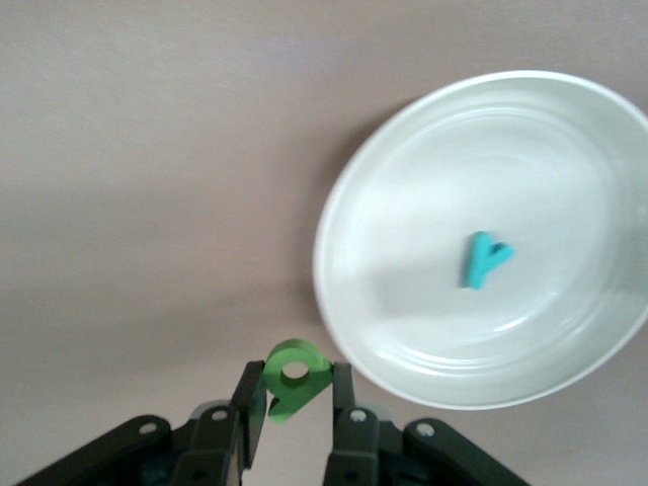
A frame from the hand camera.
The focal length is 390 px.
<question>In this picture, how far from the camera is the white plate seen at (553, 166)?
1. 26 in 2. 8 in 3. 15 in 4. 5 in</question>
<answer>2</answer>
